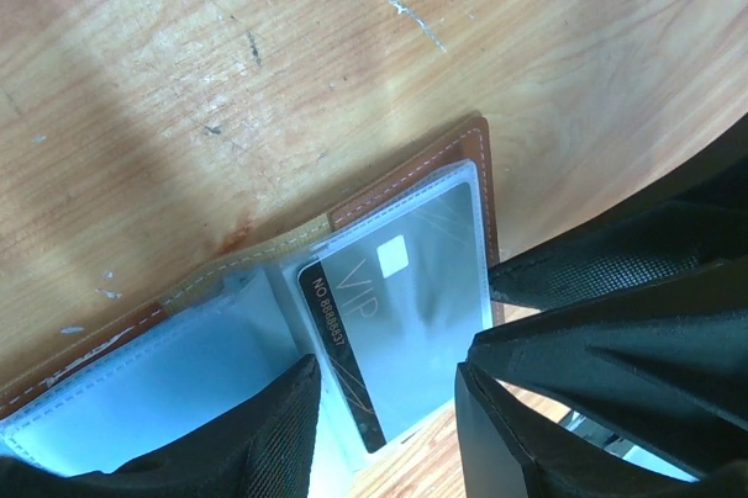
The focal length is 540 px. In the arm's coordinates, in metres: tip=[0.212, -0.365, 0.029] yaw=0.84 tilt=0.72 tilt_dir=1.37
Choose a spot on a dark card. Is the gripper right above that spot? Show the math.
Dark card: pixel (399, 308)
Where the gripper would land: (363, 348)
Gap right in the picture ~ 0.012 m
Gap up in the picture ~ 0.011 m
Picture right, in the arm's axes = (cos(yaw), sin(yaw)) = (cos(0.84), sin(0.84)) = (0.667, 0.745)
Picture up, in the arm's axes = (-sin(yaw), cos(yaw)) = (-0.745, 0.667)
Move = gap right * picture right + gap up * picture up = 0.012 * (0.667, 0.745) + 0.011 * (-0.745, 0.667) = (0.000, 0.016) m
Goal = tip + move = (0.212, -0.365) + (0.000, 0.016) = (0.212, -0.349) m
Distance to move = sqrt(0.000**2 + 0.016**2) = 0.016 m
Lined up (within 0.02 m)? 0.016 < 0.02, so yes
